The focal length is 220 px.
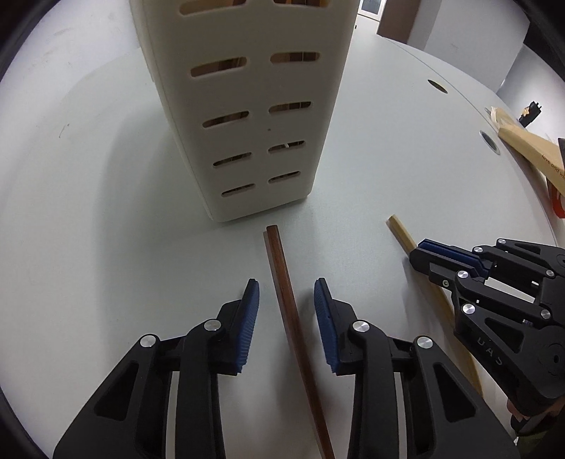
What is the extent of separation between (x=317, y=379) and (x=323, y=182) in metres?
0.140

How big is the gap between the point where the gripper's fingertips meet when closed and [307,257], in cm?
2.5

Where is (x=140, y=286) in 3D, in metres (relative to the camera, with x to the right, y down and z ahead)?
(-0.099, 0.036, 0.121)

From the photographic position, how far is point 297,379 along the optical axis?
106mm

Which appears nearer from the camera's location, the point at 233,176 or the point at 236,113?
the point at 236,113

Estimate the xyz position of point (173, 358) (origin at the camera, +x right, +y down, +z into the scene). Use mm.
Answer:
(-42, 47, 64)

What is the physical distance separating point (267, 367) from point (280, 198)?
106mm

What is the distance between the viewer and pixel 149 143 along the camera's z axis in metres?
0.178

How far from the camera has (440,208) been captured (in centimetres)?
16.8

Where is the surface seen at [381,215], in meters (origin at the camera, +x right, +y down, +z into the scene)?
(0.074, -0.014, 0.157)

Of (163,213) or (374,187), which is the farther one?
(374,187)

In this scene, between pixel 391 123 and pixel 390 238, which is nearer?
pixel 390 238

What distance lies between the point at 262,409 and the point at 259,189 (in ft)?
0.433

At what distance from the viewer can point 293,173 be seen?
12.4 centimetres

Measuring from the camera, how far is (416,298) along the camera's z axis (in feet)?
0.429

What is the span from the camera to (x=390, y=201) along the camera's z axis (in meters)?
0.164

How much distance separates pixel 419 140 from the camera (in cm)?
21.0

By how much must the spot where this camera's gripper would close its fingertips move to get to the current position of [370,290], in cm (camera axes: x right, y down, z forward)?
(5.6, 0.2, 0.1)

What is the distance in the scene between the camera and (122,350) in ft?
0.327

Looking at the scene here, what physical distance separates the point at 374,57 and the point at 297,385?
0.588 metres

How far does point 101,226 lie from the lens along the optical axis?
0.135 m

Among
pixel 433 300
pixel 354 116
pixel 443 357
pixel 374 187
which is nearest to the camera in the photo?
pixel 443 357

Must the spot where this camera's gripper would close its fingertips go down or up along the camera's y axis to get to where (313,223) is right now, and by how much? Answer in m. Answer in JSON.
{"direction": "up", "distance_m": 0.042}

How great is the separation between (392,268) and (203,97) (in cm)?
14.9

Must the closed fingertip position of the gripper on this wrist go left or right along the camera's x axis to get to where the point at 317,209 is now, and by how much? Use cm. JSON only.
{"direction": "right", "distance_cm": 2.3}

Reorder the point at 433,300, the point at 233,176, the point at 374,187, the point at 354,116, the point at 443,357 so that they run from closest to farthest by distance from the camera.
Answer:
1. the point at 443,357
2. the point at 233,176
3. the point at 433,300
4. the point at 374,187
5. the point at 354,116

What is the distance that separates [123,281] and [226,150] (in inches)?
4.65
